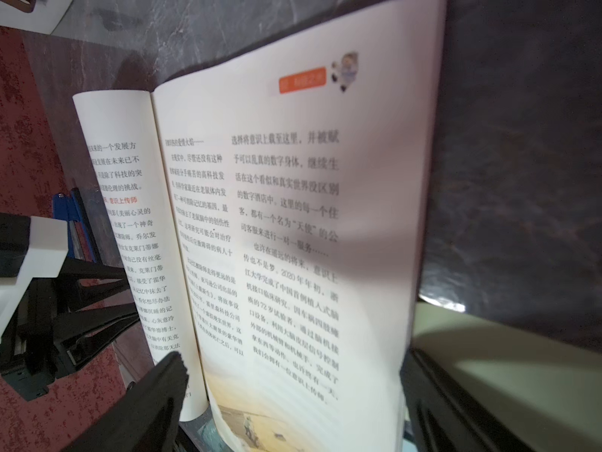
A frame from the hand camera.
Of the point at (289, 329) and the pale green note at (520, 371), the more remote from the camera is the point at (289, 329).
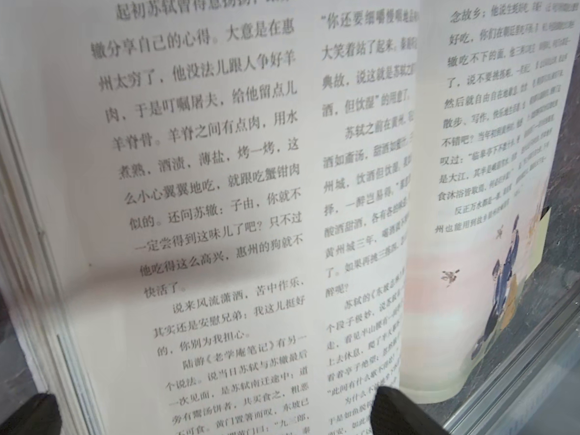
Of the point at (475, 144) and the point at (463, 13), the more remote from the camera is the point at (475, 144).
